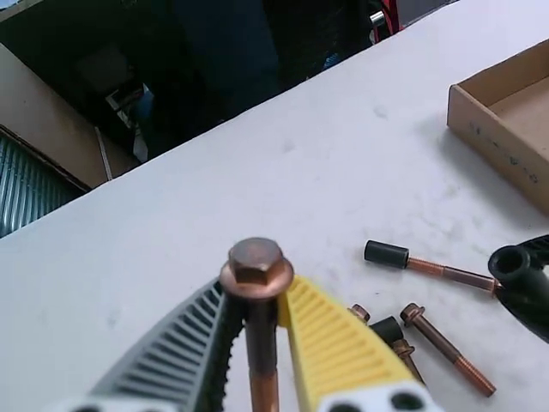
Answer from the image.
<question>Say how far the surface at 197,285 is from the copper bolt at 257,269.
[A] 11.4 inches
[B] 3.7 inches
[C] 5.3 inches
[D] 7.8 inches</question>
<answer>[A]</answer>
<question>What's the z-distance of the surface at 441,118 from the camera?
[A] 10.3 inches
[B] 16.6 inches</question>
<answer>[B]</answer>
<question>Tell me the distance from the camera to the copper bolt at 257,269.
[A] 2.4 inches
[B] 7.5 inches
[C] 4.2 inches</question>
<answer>[C]</answer>
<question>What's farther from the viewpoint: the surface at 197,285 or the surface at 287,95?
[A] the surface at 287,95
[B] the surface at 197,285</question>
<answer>[A]</answer>
